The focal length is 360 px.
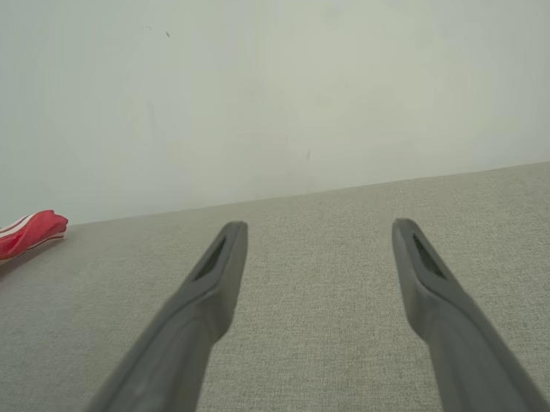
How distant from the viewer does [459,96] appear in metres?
0.549

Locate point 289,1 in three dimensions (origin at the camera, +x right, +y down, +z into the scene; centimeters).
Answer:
(2.5, -31.5, 56.7)

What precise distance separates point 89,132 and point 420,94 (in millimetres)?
624

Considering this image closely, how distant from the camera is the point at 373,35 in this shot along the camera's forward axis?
0.551 meters

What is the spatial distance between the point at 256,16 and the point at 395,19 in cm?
21.8

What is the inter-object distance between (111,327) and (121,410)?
0.306m

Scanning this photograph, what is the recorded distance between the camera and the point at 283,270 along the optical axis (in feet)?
1.103

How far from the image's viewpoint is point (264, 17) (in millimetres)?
587

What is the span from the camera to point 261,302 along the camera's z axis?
306 mm

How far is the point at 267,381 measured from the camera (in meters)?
0.239

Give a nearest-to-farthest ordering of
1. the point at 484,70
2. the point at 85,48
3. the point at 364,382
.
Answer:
1. the point at 364,382
2. the point at 484,70
3. the point at 85,48

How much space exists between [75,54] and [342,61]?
47.7 cm

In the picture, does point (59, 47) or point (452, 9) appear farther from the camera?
point (59, 47)

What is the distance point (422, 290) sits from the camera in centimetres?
7.9

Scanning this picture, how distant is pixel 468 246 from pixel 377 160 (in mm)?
358

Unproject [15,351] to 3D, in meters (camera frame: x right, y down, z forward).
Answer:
(-0.229, 0.130, 0.346)

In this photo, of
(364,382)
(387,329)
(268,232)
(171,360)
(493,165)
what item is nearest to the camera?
(171,360)

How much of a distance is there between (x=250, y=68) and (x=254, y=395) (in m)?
0.528

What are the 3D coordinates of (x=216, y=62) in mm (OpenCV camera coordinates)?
(-94, -242, 636)

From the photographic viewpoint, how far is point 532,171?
1.283 feet

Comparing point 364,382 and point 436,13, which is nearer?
point 364,382

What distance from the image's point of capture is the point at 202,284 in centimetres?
8.8

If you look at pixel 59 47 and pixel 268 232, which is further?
pixel 59 47
